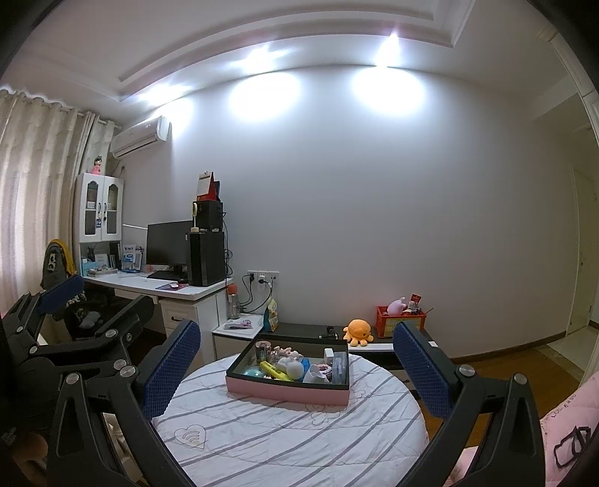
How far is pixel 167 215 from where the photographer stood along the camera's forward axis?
186.6 cm

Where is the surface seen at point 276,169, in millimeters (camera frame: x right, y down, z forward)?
(-135, -653, 1640)

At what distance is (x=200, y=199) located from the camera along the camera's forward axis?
4.917 feet

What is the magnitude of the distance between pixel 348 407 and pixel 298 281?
1.278 m

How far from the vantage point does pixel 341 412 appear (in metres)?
0.391

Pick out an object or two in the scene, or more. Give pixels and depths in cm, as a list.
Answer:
- little jar [263,350]: 59.4 cm
- round quilted table [262,430]: 33.9 cm
- pink box [286,390]: 43.5 cm
- yellow highlighter [276,373]: 50.3 cm
- white ball [294,368]: 50.6 cm
- orange plush octopus [358,330]: 133.0 cm

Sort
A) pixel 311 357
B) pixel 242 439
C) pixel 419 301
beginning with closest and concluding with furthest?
pixel 242 439 < pixel 311 357 < pixel 419 301

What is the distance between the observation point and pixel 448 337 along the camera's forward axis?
1.486 metres

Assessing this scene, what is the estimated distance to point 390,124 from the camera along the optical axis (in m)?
1.448

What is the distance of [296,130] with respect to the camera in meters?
1.589

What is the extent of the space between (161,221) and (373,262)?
1.866 m

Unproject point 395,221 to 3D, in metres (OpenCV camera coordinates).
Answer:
(0.715, -0.253, 1.515)

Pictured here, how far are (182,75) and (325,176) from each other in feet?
5.443

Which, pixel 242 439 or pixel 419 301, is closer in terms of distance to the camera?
pixel 242 439

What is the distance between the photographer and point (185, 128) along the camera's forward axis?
178.0 centimetres

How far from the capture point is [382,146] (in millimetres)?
1480

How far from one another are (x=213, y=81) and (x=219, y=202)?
1307 millimetres

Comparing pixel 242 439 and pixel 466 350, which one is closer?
pixel 242 439
